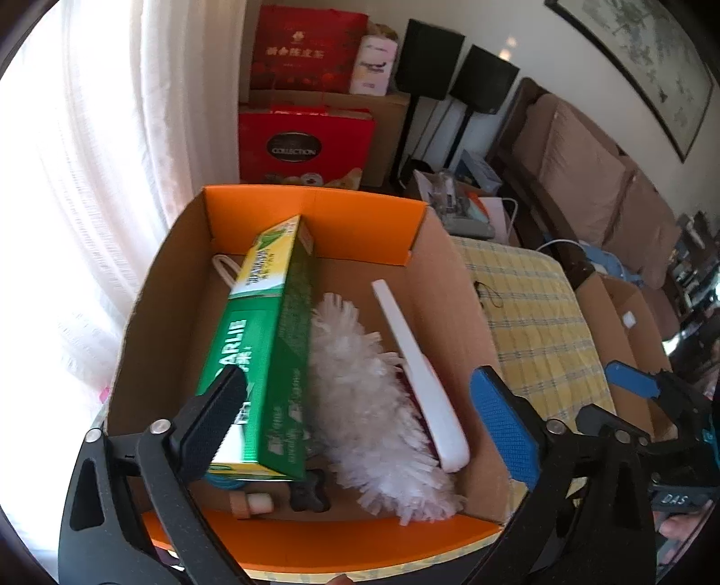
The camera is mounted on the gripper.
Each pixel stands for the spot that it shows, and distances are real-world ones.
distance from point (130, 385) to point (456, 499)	24.6 centimeters
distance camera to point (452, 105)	82.3 centimeters
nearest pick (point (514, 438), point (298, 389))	point (514, 438)
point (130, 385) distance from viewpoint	13.1 centimeters
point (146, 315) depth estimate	16.2 centimeters
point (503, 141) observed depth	90.3 centimeters
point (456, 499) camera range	15.6 centimeters
